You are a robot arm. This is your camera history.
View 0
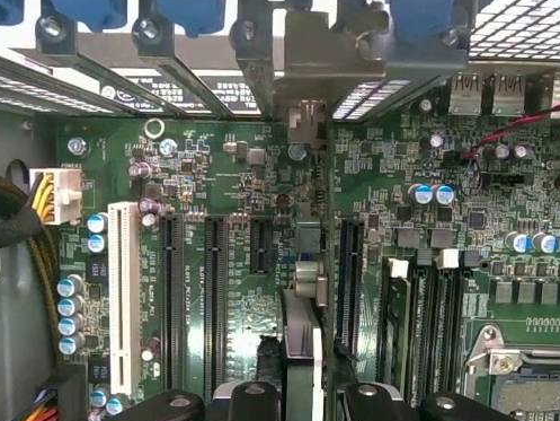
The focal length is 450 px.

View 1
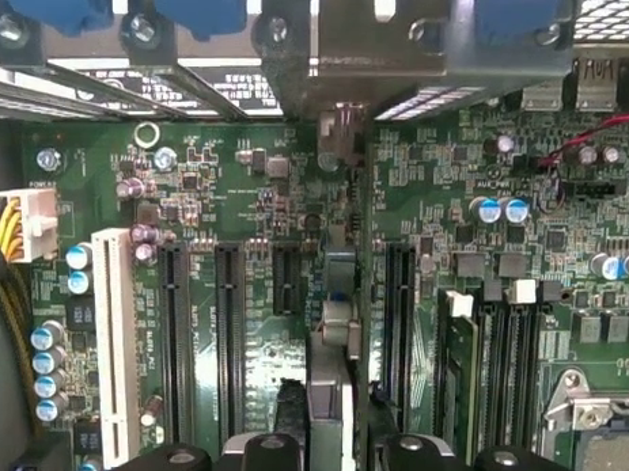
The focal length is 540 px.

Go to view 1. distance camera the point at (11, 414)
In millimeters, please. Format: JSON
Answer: {"answer_mm": 195}
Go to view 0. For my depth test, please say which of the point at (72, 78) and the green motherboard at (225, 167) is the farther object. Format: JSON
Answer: {"answer": "green motherboard at (225, 167)"}
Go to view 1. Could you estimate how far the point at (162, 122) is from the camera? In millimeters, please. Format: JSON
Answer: {"answer_mm": 190}
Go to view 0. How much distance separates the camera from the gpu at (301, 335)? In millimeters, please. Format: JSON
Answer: {"answer_mm": 140}
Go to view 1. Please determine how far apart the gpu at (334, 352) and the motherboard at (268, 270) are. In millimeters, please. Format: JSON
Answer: {"answer_mm": 59}
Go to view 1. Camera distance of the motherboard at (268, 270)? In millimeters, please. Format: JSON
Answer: {"answer_mm": 197}
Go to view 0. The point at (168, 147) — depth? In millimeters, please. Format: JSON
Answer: {"answer_mm": 203}
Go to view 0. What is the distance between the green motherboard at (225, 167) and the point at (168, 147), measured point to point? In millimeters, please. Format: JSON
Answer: {"answer_mm": 28}
